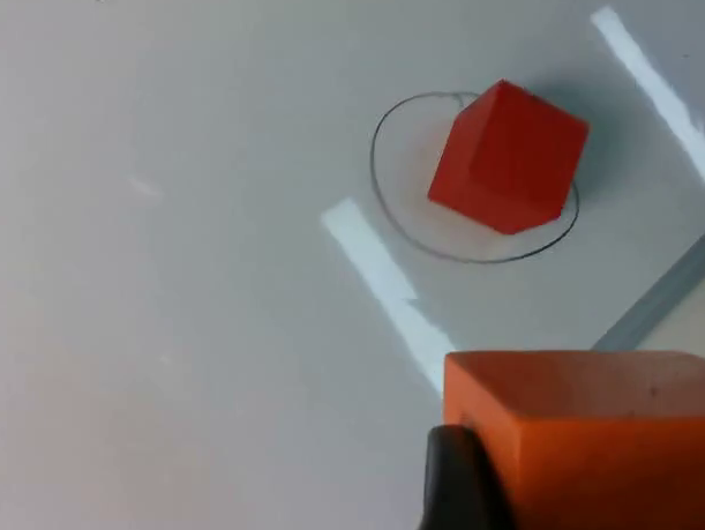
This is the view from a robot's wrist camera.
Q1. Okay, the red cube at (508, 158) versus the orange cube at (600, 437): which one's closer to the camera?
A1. The orange cube.

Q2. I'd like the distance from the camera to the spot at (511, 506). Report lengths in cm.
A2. Roughly 9.4cm.

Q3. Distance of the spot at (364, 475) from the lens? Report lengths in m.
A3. Roughly 0.343m.

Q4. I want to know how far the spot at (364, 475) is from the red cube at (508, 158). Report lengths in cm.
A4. Roughly 16.5cm.

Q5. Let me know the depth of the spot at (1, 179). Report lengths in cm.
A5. Roughly 32.4cm.

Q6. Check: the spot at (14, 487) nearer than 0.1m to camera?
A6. Nope.

